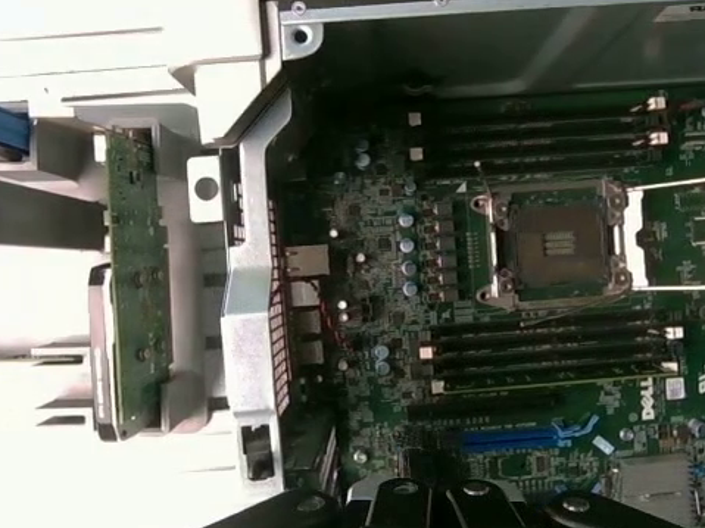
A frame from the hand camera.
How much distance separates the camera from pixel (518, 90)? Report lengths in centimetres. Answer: About 34.0 centimetres
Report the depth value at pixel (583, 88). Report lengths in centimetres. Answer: About 33.8 centimetres
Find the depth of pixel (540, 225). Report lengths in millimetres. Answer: About 344 millimetres
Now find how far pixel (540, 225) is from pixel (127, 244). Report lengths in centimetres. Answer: About 23.3 centimetres
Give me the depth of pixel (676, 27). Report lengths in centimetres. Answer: About 25.2 centimetres
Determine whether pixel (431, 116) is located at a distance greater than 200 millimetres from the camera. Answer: Yes
